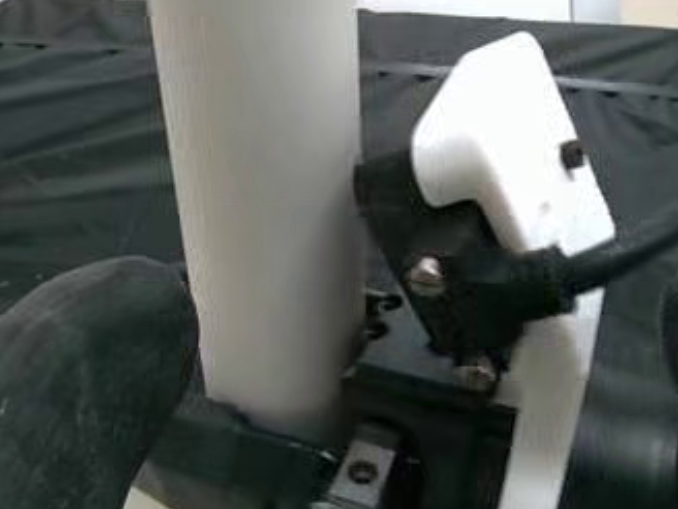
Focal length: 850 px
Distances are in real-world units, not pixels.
Query: If I drew a straight line from the spot at (302, 352) to the spot at (484, 375), how long would it be?
Result: 36 millimetres
Query: i need the depth for the spot at (501, 478)
Result: 155 millimetres
Query: Estimate the distance that separates the spot at (567, 462) and the spot at (340, 108).
Result: 76 millimetres
Query: Compute the depth of the spot at (302, 352) in camera coordinates.
Result: 164 millimetres
Query: Tell me how far it is between the spot at (375, 168) and the spot at (519, 48).
Result: 36 millimetres
Query: the depth at the spot at (484, 375)?
Result: 151 millimetres
Query: please estimate depth for the spot at (375, 168)
Result: 148 millimetres
